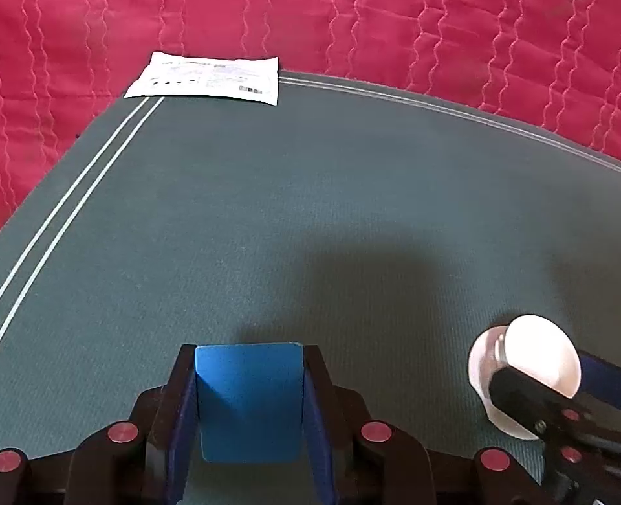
Depth of the spot at (94, 386) from the viewer?
Approximately 139 millimetres.
How far is the spot at (124, 13) from where the picture was taken?
Looks like 371 millimetres.
Tell me how far it is between the spot at (103, 346) and the spot at (160, 450).
approx 103 millimetres
Pick the nearer of the spot at (578, 334) and the spot at (569, 94).
I'd say the spot at (578, 334).
Can you tell how far the spot at (160, 450) is from the camera?
About 70 millimetres.
